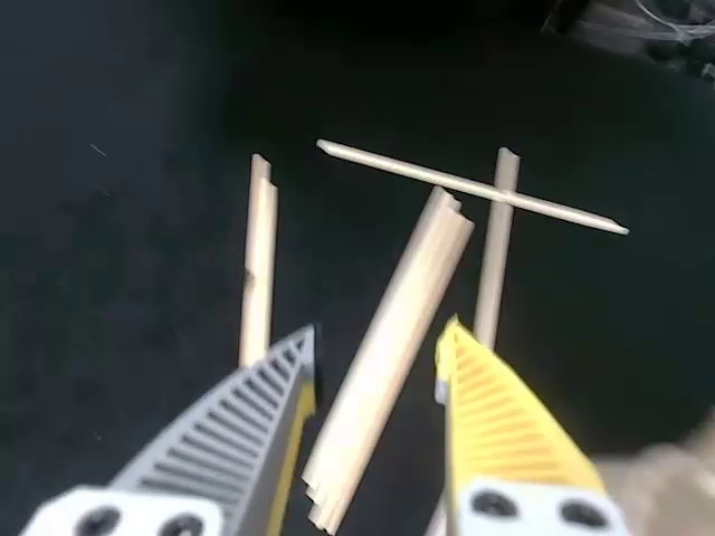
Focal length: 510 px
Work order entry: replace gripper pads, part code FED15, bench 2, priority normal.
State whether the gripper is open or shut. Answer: Open
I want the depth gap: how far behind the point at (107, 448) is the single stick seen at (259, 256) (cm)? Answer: It's 4.5 cm deeper.
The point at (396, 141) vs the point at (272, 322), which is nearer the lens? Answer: That's the point at (272, 322).
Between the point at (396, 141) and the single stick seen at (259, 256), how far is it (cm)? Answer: Approximately 12.5 cm.
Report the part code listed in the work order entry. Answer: FED15
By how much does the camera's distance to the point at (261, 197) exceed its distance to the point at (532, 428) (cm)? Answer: Roughly 23.1 cm farther from the camera.
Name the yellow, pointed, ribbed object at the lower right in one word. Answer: Finger
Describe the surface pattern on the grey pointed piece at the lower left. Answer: Parallel ridges
